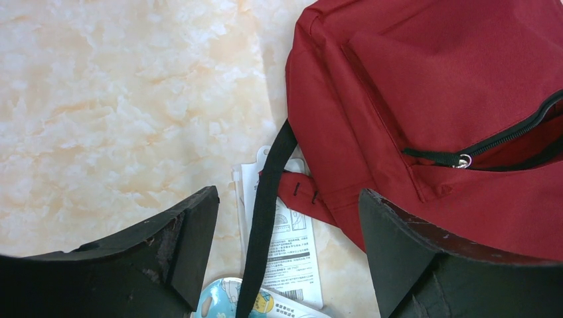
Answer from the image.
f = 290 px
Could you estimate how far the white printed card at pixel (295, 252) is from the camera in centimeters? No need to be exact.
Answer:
about 32 centimeters
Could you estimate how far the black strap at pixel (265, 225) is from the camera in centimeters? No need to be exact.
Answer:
about 30 centimeters
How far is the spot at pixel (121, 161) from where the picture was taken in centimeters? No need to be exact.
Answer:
about 33 centimeters
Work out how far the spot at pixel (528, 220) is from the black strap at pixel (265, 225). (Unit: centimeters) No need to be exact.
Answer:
about 28 centimeters
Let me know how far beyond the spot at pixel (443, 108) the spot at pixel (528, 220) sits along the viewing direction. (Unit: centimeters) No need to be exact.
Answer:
about 6 centimeters
